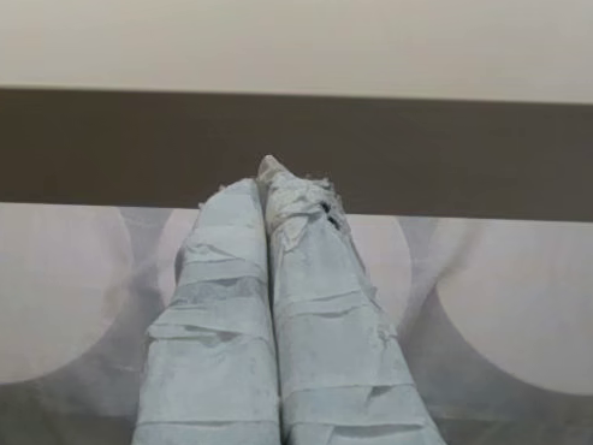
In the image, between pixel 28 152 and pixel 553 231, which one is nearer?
pixel 28 152

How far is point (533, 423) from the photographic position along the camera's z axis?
27.87 inches

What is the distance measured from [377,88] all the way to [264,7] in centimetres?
6.4

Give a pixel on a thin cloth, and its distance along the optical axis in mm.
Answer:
[5,431], 702 mm

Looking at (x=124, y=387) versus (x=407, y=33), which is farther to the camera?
(x=124, y=387)

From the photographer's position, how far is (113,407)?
68.0 centimetres

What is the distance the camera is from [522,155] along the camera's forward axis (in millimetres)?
349

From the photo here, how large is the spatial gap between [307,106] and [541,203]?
0.146 m

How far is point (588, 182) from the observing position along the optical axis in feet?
1.225

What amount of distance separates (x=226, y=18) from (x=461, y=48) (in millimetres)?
98

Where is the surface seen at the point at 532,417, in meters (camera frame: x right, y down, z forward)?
(0.207, 0.174, 0.705)

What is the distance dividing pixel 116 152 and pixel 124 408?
40.0 cm

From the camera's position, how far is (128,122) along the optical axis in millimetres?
317

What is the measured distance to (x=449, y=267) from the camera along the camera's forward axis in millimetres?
750

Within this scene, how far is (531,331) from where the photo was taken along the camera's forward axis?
0.722 m

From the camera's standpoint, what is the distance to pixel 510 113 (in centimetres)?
32.0

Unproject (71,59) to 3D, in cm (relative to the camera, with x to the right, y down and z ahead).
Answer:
(-9.1, -6.6, 30.6)
